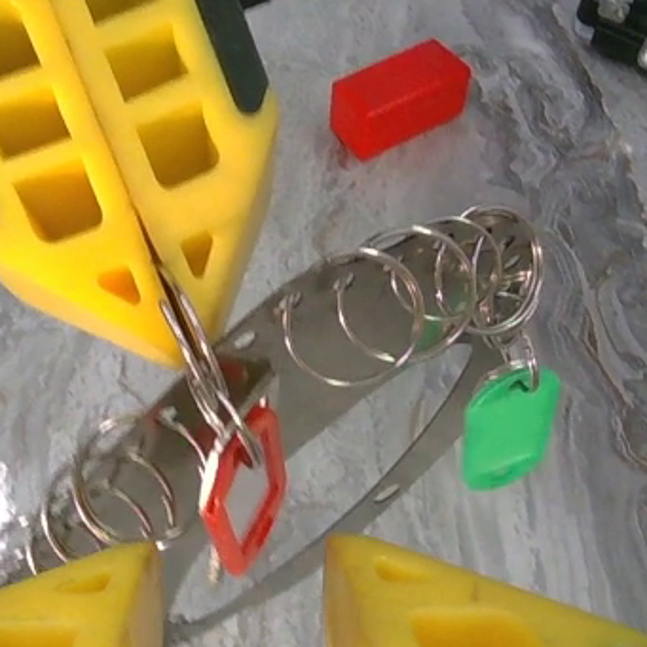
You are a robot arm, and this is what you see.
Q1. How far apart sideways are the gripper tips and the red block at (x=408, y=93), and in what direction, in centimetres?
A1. right by 7.9

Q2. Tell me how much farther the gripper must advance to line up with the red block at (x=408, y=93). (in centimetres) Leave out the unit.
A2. 27.5

